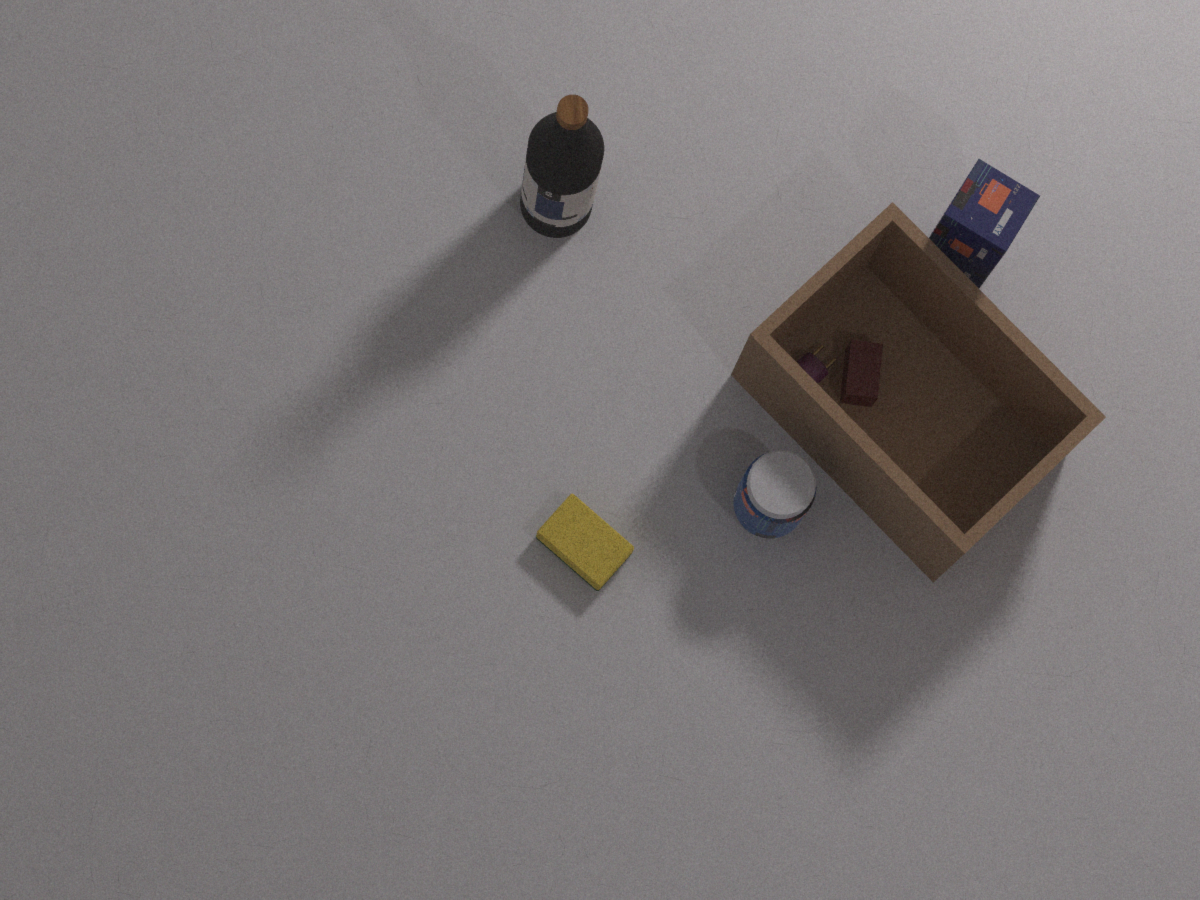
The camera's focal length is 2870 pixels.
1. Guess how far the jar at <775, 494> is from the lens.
9.3 feet
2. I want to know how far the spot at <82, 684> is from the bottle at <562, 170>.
2.3 feet
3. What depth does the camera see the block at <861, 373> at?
9.7 feet
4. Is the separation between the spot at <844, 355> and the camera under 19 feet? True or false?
true
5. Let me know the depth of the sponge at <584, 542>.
9.5 feet
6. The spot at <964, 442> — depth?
9.8 feet
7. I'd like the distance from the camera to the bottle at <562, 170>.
9.2 feet
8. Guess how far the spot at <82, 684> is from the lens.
9.4 feet
